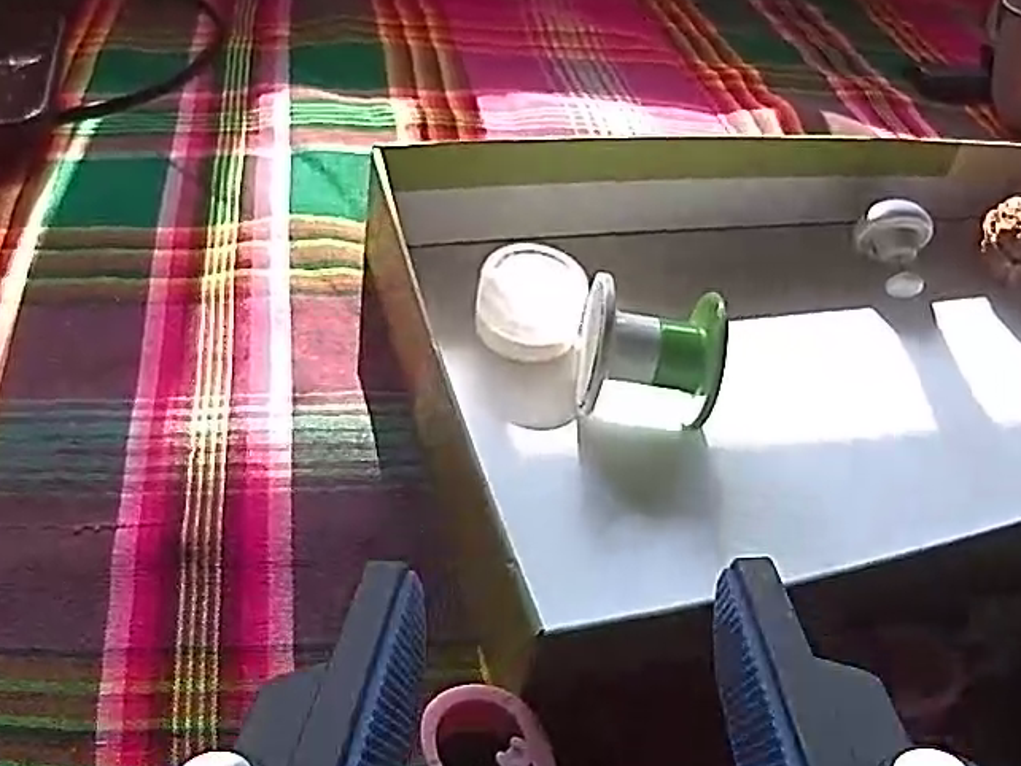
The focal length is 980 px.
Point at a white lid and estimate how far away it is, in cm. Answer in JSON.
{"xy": [533, 290], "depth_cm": 24.6}
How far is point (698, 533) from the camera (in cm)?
21.9
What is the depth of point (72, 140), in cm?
28.9
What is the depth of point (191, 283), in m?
0.25
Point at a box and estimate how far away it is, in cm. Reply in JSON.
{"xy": [975, 434], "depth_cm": 26.1}
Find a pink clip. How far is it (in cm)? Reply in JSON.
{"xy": [471, 706], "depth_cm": 16.3}
